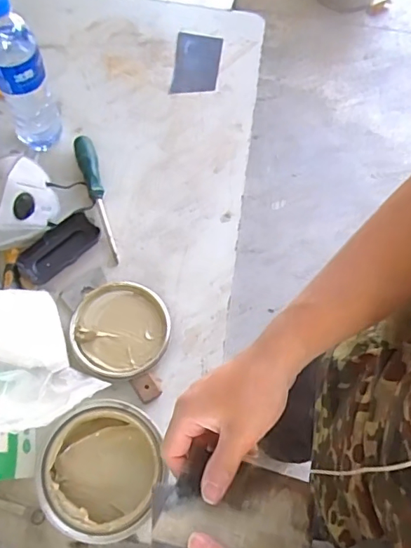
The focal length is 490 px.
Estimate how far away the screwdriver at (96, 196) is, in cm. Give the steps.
Opposite edges: (83, 135), (115, 263)
True size across the line of sight ≈ 18.2 cm
Size in pixels = √((115 - 83)² + (263 - 135)²) = 132 px
Distance = focal length · true size / size in pixels = 490 · 18.2 / 132 = 67.6 cm
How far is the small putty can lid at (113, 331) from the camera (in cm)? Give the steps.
Opposite edges: (68, 329), (171, 329)
True size across the line of sight ≈ 12.8 cm
Size in pixels = 171 - 68 = 103 px
Distance = focal length · true size / size in pixels = 490 · 12.8 / 103 = 60.9 cm
